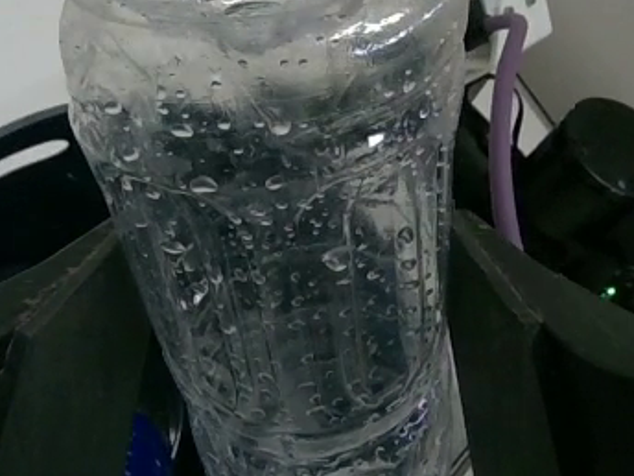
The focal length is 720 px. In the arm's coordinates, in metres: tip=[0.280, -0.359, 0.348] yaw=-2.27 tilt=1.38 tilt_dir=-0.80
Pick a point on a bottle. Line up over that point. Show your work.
Bottle: pixel (240, 211)
Spot straight below the gripper: (49, 410)
Error right in the image: about -0.025 m (measured in the arm's xy plane; from this camera angle, the point appears right of the landing spot)
Error up in the image: about -0.013 m (measured in the arm's xy plane; from this camera angle, the point appears above the landing spot)
Image right, in the arm's axes = (cos(yaw), sin(yaw)) = (cos(-2.27), sin(-2.27)) = (-0.644, -0.765)
Image up, in the arm's axes = (-sin(yaw), cos(yaw)) = (0.765, -0.644)
Move = error right * image right + error up * image up = -0.025 * (-0.644, -0.765) + (-0.013) * (0.765, -0.644) = (0.006, 0.027) m
New position = tip + move = (0.280, -0.359) + (0.006, 0.027) = (0.286, -0.332) m
Distance to move = sqrt(0.006^2 + 0.027^2) = 0.028 m
Lined up before the move (within 0.02 m)? 0.028 >= 0.02, so no
